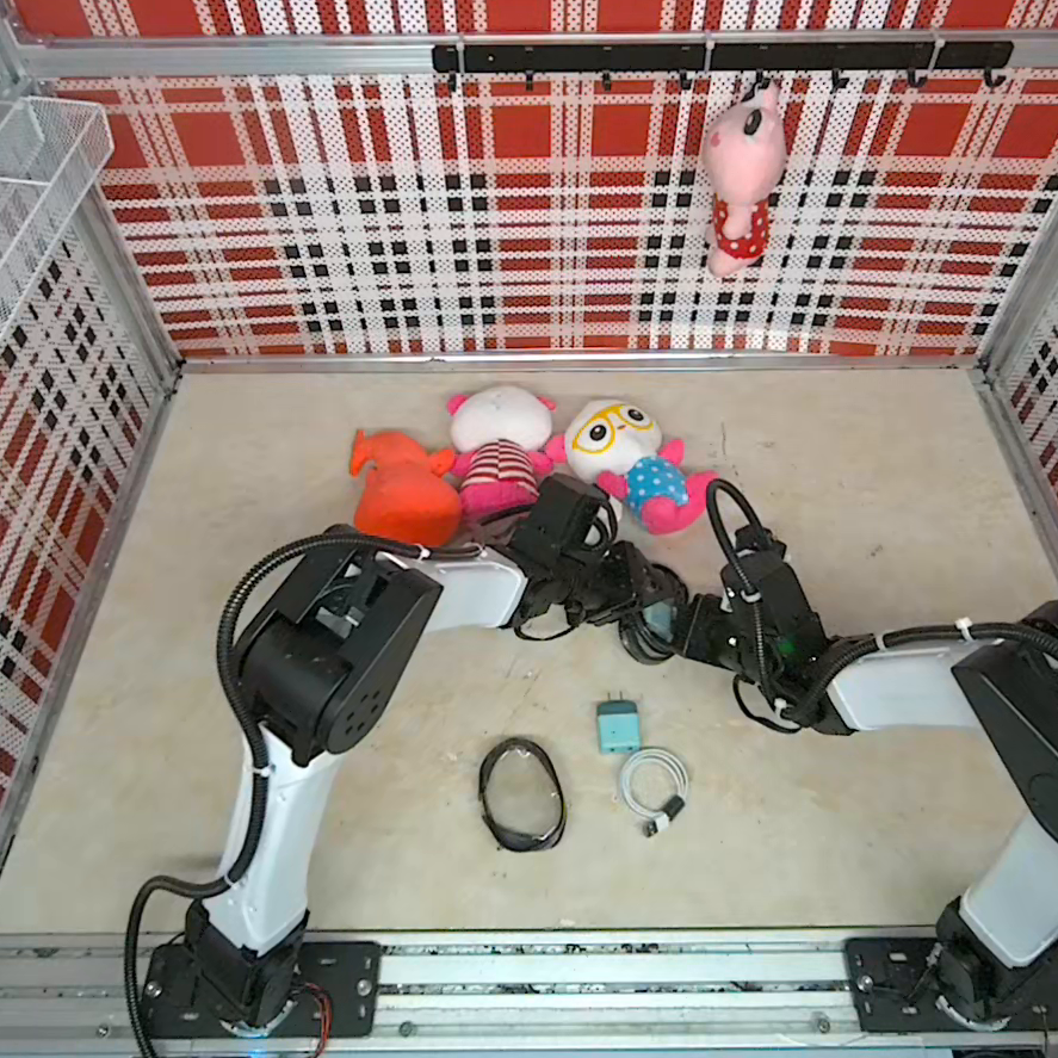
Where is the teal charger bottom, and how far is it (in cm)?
(619, 724), 88.2 cm
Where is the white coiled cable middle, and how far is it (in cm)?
(657, 821), 82.8 cm
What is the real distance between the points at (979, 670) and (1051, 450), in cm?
78.5
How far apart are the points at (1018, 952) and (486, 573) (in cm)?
46.8
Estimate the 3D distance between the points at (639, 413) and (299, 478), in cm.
44.0
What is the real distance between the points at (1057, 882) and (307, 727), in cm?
48.3
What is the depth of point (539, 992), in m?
0.760
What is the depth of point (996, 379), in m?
1.273
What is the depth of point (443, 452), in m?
1.089
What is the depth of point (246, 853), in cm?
59.6
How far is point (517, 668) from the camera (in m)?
0.940
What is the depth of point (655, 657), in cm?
92.8
